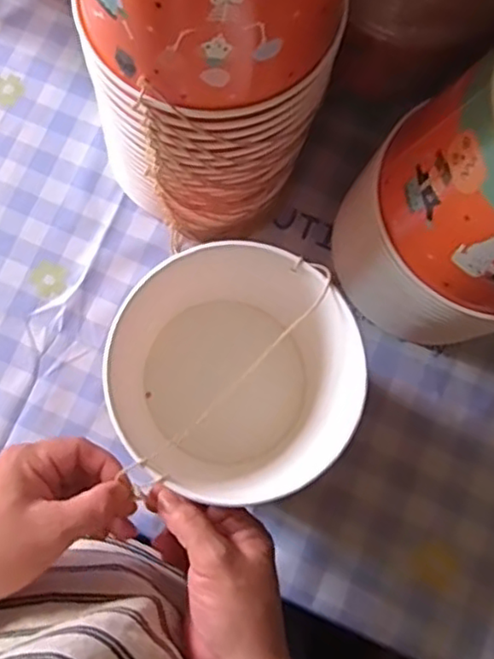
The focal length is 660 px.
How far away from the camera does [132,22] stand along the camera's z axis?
0.31 m

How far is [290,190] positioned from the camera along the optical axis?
23.14 inches

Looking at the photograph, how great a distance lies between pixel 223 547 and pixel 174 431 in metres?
0.15

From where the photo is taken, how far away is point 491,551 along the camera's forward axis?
56.1cm

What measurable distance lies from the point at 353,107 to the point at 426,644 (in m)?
0.44

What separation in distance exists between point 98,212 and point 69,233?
0.105 ft

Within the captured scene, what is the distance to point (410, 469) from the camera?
564 mm

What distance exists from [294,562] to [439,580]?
0.11m

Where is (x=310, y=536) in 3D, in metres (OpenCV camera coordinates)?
(0.048, 0.161, 0.548)

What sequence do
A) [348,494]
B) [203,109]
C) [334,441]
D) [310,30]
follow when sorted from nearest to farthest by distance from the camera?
[310,30] < [203,109] < [334,441] < [348,494]

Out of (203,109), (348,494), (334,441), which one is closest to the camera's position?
(203,109)

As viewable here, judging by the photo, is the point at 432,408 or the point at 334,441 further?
the point at 432,408

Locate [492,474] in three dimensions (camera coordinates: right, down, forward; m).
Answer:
(0.195, 0.113, 0.570)

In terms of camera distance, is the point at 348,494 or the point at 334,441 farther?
the point at 348,494

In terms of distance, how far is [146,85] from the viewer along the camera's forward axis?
34.8cm

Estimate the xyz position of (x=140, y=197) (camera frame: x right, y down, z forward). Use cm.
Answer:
(-9.7, -12.0, 57.9)

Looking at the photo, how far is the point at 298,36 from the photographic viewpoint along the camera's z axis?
0.33m

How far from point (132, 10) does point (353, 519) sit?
418 mm

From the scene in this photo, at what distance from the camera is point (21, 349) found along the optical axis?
1.786ft

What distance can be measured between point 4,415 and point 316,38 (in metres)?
0.38

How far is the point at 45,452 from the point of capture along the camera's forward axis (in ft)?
1.30

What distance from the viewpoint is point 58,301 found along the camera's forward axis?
0.55 metres

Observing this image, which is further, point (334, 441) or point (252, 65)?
point (334, 441)
